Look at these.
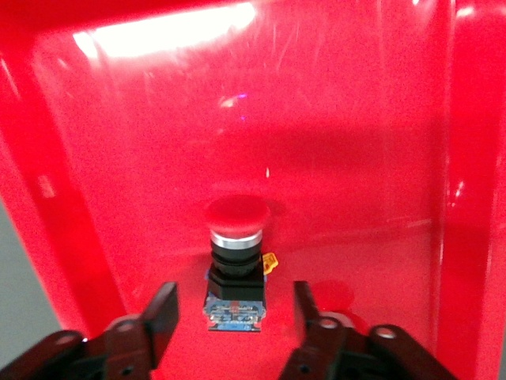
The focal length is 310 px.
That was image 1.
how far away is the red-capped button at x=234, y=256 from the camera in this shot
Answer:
The camera is 16.4 centimetres from the red-capped button at x=234, y=256.
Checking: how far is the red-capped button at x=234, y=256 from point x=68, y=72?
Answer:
It comes to 13.1 centimetres.
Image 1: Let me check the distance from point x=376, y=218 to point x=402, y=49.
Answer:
Roughly 9.5 centimetres in a straight line.
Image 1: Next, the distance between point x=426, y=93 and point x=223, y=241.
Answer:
I'd say 13.4 centimetres.
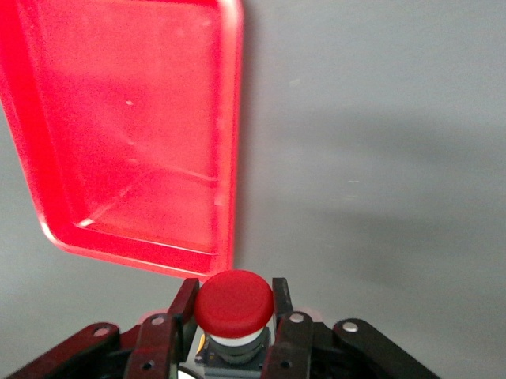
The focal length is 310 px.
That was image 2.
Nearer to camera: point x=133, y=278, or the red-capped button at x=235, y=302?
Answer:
Going with the red-capped button at x=235, y=302.
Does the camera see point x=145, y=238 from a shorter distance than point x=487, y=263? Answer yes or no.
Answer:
no
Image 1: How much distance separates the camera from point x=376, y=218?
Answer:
Looks like 18.9 centimetres.
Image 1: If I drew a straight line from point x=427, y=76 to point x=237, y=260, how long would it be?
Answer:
~14.1 centimetres
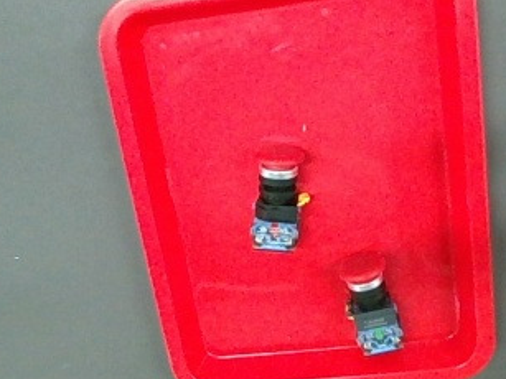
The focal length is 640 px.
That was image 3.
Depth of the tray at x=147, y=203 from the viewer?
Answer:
The depth is 49.7 centimetres.
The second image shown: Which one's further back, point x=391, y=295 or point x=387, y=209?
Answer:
Point x=391, y=295 is farther.
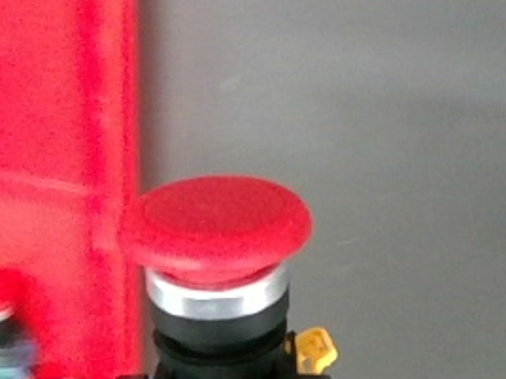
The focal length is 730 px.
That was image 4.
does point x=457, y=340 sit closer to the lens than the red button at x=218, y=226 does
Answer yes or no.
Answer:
no
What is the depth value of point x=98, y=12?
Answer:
37.9 centimetres or so.
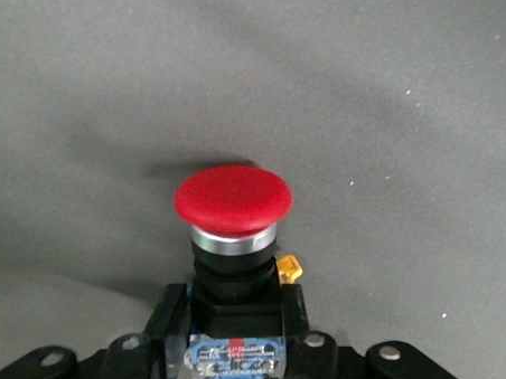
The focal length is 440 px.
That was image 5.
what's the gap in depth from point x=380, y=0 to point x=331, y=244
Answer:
Just about 3.7 centimetres.
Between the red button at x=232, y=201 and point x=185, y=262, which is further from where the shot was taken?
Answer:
The farther one is point x=185, y=262.
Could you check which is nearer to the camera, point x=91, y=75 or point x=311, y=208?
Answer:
Point x=91, y=75 sits closer.
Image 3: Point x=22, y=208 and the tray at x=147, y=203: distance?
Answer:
My estimate is 11.8 centimetres.
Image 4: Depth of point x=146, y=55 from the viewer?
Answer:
39.3 centimetres from the camera.
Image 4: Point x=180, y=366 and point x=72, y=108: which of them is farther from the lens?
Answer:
It's point x=72, y=108.
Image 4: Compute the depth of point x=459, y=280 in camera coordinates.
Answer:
The camera is 43.7 centimetres from point x=459, y=280.
